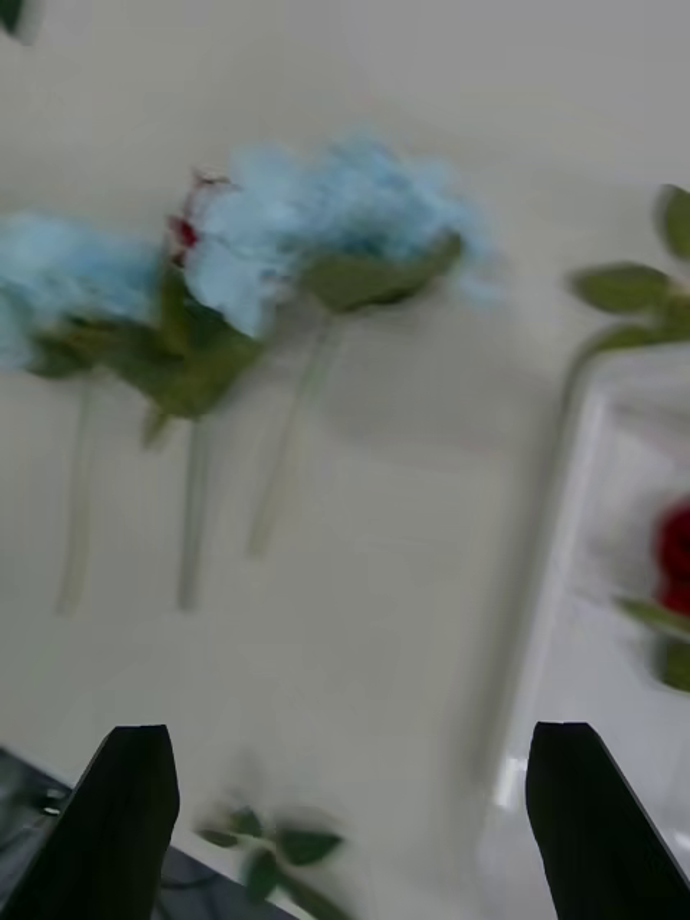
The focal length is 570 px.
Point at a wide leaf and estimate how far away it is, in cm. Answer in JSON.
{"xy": [618, 285], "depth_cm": 35.6}
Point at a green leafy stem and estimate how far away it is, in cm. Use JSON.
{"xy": [272, 857], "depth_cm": 44.8}
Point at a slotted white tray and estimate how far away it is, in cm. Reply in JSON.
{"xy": [626, 442], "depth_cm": 36.0}
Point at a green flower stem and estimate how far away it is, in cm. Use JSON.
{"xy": [266, 509], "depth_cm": 42.2}
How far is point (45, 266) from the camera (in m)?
0.36
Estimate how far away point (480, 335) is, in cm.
37.9
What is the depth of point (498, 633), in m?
0.40
